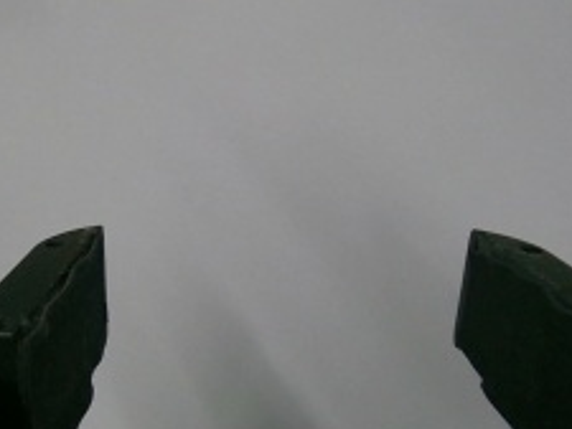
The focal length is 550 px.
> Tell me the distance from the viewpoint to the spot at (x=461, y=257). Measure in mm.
184 mm
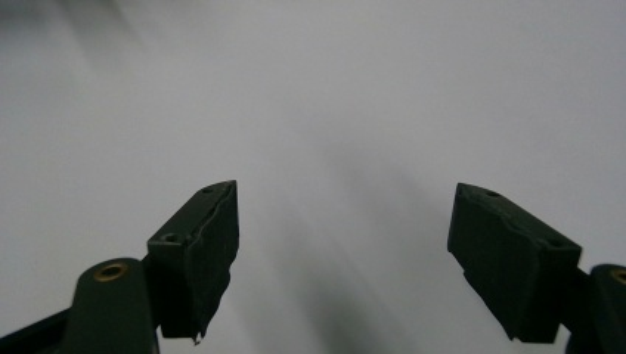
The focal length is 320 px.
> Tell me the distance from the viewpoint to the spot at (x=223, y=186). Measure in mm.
95 mm
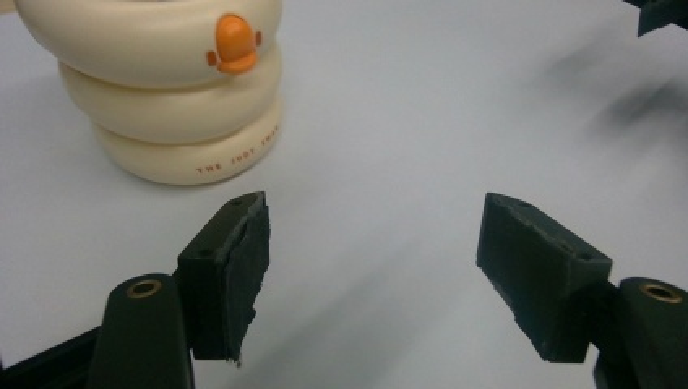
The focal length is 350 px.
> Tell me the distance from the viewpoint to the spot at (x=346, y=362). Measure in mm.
158 mm
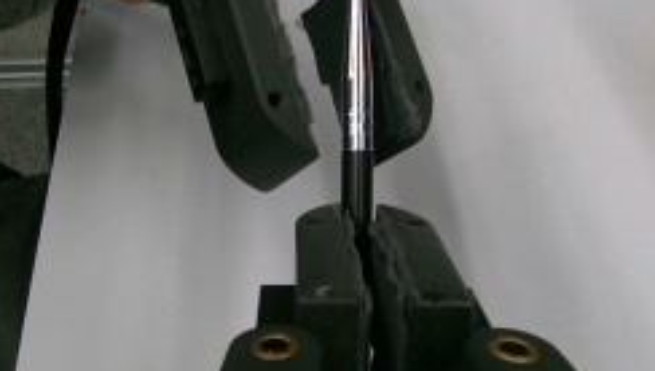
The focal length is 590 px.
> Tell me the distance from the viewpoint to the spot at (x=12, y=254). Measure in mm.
292 mm
